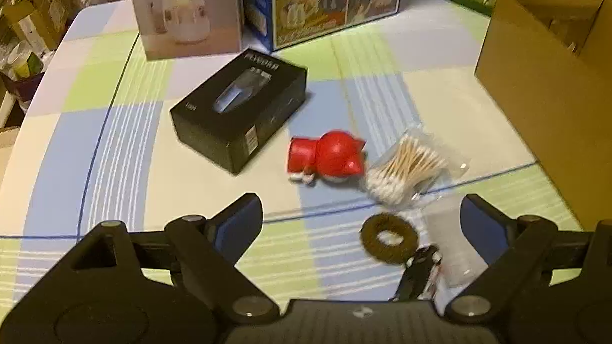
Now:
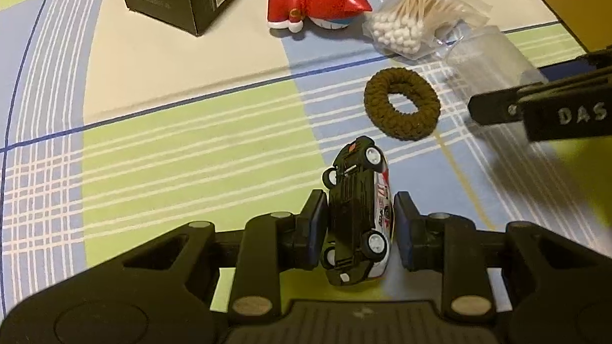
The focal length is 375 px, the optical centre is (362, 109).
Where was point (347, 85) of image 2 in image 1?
[343, 227]
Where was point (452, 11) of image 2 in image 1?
[433, 167]
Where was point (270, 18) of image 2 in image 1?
[289, 170]
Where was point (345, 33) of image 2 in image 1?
[345, 185]
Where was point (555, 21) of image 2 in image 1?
[532, 163]
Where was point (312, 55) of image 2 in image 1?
[320, 201]
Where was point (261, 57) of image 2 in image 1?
[280, 201]
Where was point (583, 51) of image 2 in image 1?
[553, 190]
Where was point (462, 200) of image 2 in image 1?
hidden
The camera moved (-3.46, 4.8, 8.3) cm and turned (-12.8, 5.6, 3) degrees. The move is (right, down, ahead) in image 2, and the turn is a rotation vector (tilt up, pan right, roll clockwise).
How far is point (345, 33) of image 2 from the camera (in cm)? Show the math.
Match in image 1: (345, 185)
Lens distortion: small
Corrected for the turn = (345, 185) rotated by (12.8, -5.6, -3) degrees = (310, 102)
Shift in y = 102 - 33 = 69 px
Pixels from centre = 102 - 109 = -7 px
Depth = (focal length * move down - pixels from centre * move ahead) / shift = (375 * 4.8 - (-7) * 8.3) / 69 = (1800 - (-58.1)) / 69 = 1858.1 / 69 = 26.9 cm
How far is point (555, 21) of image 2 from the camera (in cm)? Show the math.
Match in image 1: (532, 163)
Lens distortion: too large to triangulate
Depth ~ 32.2 cm
